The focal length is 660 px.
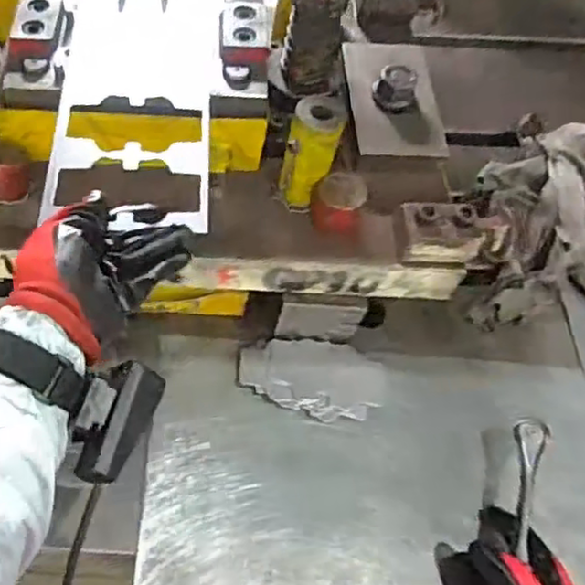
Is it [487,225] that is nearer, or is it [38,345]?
[38,345]

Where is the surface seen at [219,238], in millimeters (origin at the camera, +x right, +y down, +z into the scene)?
(-65, -48, 577)

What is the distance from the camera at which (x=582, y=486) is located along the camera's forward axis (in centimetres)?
66.0

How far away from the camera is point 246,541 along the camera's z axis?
0.57 meters

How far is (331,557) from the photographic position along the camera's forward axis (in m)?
0.58

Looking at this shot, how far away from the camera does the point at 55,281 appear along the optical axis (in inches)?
14.69

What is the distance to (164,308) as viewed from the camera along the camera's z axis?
2.063 feet

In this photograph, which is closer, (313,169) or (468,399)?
(313,169)

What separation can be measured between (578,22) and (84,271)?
906mm

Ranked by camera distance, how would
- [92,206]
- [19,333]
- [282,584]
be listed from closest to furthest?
[19,333], [92,206], [282,584]

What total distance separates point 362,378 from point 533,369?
0.16 m

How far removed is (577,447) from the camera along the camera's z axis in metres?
0.67

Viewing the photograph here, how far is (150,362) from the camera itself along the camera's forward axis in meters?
0.65

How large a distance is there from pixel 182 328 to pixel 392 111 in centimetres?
28.8

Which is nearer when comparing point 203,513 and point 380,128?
point 203,513

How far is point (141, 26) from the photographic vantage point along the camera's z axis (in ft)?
1.86

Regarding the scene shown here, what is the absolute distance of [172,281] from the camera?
0.59 metres

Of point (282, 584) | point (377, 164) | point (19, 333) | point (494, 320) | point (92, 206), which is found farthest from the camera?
point (494, 320)

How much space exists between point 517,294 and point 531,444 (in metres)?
0.18

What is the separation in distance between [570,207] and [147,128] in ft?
1.50

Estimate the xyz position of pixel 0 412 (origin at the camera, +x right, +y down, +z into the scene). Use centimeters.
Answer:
(-15.7, 6.5, 33.7)

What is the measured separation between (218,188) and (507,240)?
0.798ft

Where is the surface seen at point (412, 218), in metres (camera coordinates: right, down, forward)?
(0.093, -0.060, 0.566)
